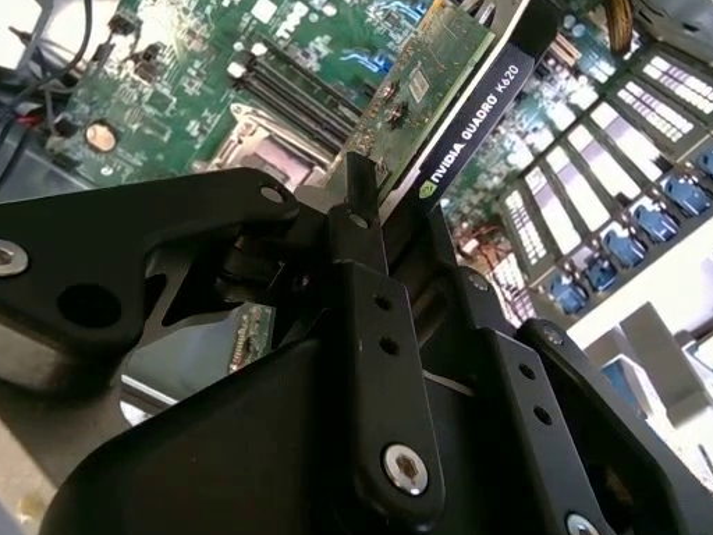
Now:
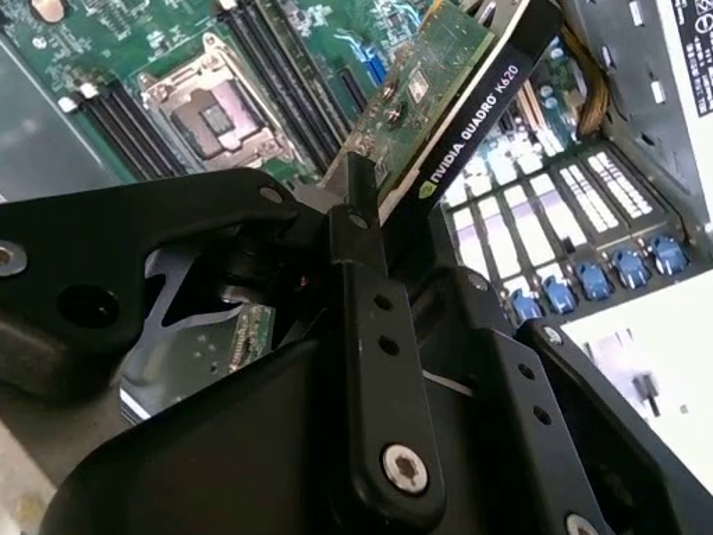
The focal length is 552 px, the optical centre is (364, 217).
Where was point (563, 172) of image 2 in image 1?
[621, 93]
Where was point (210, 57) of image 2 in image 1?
[244, 124]
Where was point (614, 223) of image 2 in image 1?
[689, 127]
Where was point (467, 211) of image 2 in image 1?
[537, 170]
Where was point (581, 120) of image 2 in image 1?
[611, 36]
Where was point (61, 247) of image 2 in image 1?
on the gripper
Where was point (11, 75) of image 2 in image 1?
hidden
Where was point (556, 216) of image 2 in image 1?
[627, 143]
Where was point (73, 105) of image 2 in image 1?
hidden
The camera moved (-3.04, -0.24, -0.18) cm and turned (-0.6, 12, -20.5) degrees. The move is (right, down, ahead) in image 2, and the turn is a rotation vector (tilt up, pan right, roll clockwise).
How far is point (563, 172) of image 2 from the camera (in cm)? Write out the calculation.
In image 1: (621, 93)
Lens distortion: small
Corrected for the turn = (621, 93) rotated by (0.6, -12, 20.5) degrees = (519, 168)
Shift in x = 519 - 563 = -44 px
Pixels from centre = 519 - 364 = 155 px
Depth = (focal length * move right - pixels from centre * move ahead) / shift = (552 * (-3.04) - 155 * (-0.18)) / (-44) = (-1678.08 - (-27.9)) / (-44) = -1650.18 / (-44) = 37.5 cm
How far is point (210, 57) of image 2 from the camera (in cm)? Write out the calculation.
In image 1: (244, 124)
Lens distortion: small
Corrected for the turn = (244, 124) rotated by (0.6, -12, 20.5) degrees = (163, 52)
Shift in x = 163 - 210 = -47 px
Pixels from centre = 163 - 364 = -201 px
Depth = (focal length * move right - pixels from centre * move ahead) / shift = (552 * (-3.04) - (-201) * (-0.18)) / (-47) = (-1678.08 - 36.18) / (-47) = -1714.26 / (-47) = 36.5 cm
